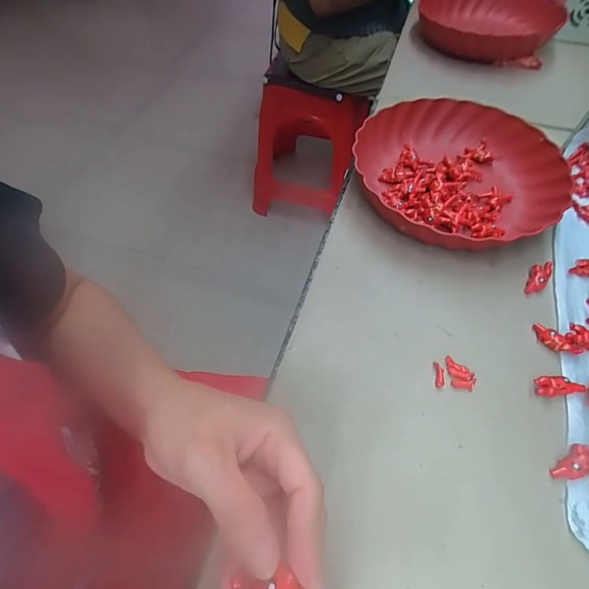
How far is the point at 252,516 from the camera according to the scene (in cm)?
16.2

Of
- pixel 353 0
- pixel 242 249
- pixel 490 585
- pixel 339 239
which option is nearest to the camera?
pixel 490 585

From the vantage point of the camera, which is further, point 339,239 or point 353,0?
point 353,0

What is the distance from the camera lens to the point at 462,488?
0.947ft

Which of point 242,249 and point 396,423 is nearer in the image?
point 396,423

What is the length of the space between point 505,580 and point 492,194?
37.9 centimetres

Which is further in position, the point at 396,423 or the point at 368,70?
the point at 368,70

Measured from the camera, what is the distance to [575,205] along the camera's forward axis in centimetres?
42.2

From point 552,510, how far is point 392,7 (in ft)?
3.181

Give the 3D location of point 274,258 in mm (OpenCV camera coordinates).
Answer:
(-81, -145, 1442)

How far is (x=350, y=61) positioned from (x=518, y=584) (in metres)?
0.980

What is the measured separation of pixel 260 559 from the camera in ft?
0.510

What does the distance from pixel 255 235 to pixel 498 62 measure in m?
0.994

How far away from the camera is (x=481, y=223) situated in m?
0.417

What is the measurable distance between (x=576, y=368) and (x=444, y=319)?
122 millimetres

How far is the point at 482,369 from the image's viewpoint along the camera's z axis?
33.7 centimetres

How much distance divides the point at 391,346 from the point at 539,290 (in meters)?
0.172

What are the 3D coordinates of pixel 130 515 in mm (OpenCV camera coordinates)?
(-110, 149, 242)

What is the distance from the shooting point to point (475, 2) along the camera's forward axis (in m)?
0.676

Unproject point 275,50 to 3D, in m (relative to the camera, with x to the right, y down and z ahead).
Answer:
(-0.056, -0.738, 1.093)

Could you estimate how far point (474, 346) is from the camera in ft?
1.145

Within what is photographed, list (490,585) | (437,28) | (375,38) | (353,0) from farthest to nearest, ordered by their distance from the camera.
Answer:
(375,38), (353,0), (437,28), (490,585)

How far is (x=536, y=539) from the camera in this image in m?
0.269
